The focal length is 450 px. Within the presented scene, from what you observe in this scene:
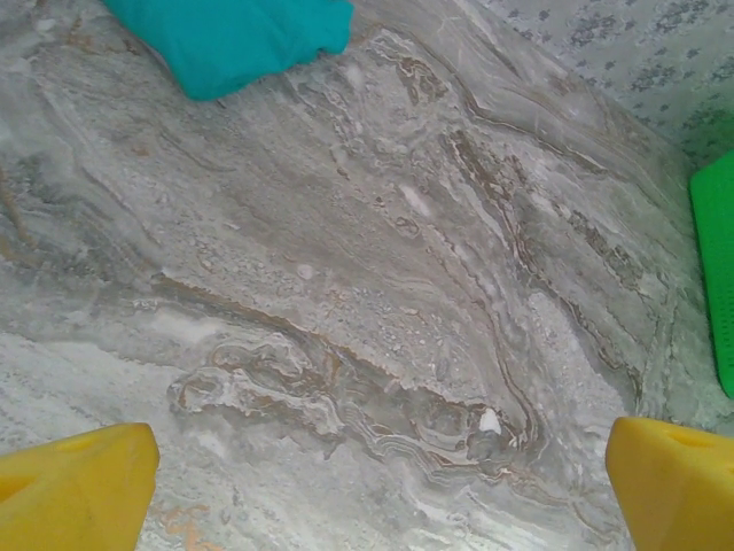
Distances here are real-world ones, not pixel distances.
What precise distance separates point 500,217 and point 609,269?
154 millimetres

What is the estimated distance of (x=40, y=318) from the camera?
0.714 feet

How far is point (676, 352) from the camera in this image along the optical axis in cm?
48.7

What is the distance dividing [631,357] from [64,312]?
472 millimetres

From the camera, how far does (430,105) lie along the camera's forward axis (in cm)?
39.3

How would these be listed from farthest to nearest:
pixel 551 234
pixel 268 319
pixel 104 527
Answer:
pixel 551 234 → pixel 268 319 → pixel 104 527

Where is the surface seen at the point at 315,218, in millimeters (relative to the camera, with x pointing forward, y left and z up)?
(307, 39, 39)

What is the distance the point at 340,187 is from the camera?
0.32 m

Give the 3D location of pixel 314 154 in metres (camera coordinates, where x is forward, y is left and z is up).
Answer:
(0.320, 0.041, 0.087)

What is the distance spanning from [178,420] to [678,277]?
557 millimetres

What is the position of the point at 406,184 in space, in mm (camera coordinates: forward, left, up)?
(356, -27, 72)

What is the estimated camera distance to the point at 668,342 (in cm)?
48.4

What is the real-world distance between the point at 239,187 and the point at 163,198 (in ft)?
0.15

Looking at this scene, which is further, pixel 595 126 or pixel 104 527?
pixel 595 126

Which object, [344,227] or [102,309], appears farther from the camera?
[344,227]

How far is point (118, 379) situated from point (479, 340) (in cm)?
24.7

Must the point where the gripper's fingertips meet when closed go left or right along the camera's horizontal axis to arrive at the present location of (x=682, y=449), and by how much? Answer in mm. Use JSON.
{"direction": "right", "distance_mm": 50}

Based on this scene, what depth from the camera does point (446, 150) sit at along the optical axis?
38.8 cm

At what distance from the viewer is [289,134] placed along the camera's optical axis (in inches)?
12.36

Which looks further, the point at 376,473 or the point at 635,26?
the point at 635,26

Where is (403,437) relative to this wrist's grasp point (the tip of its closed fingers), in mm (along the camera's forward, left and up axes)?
(205, -19, -72)

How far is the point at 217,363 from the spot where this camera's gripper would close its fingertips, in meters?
0.18

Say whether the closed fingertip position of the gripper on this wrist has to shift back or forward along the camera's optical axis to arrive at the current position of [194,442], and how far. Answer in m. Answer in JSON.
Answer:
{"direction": "forward", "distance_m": 0.144}

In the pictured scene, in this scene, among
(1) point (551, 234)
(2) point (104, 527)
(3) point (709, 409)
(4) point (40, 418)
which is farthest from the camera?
(3) point (709, 409)

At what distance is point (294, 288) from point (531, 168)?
0.925ft

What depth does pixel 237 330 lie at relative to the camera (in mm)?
263

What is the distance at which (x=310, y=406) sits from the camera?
272mm
